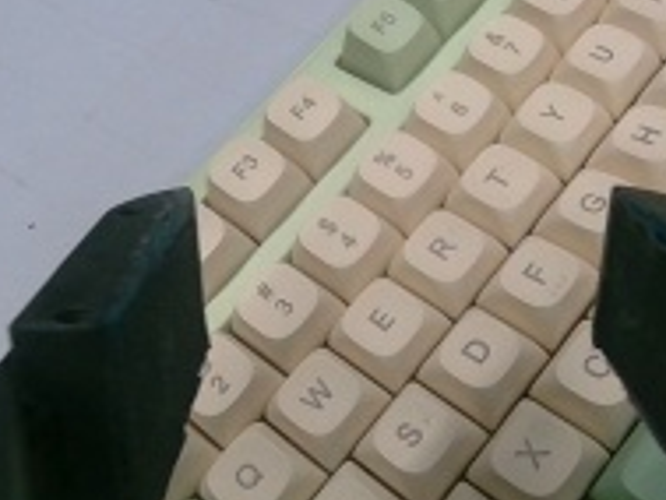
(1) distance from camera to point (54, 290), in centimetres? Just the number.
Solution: 8.3
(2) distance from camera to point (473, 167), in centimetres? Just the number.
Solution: 15.6
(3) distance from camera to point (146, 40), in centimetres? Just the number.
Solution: 26.8
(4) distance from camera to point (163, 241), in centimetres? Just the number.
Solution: 9.4
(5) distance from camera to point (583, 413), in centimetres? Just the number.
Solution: 12.7
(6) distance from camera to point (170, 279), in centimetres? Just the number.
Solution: 9.4
